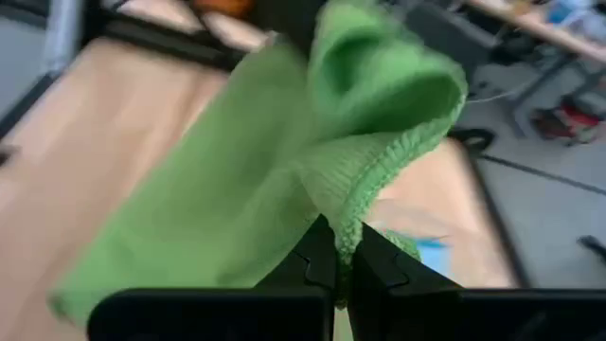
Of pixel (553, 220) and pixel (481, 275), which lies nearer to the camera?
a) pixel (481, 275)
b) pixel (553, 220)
a
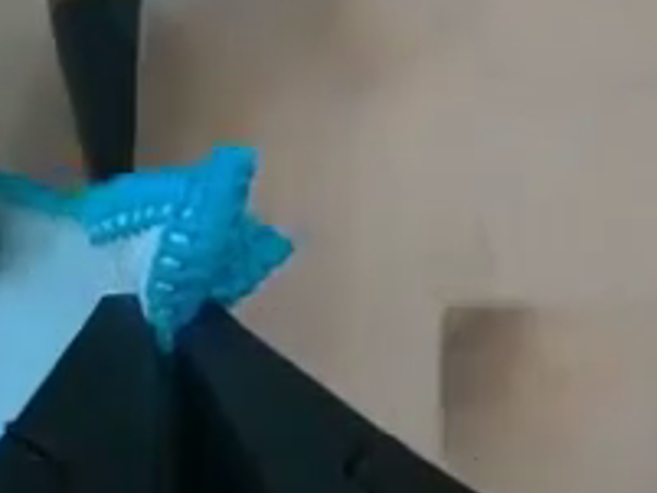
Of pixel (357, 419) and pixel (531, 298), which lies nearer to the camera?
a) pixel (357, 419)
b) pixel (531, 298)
a
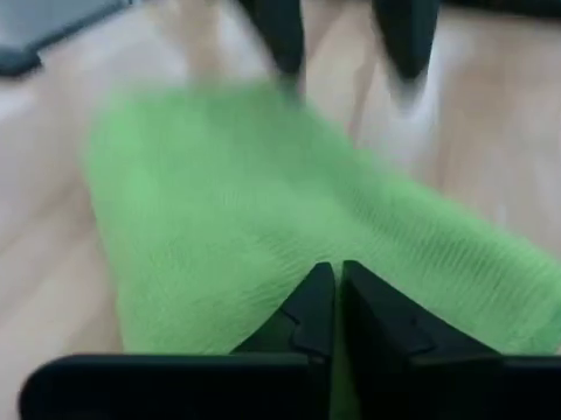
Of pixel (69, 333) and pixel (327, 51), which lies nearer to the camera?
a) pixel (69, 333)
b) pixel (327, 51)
a
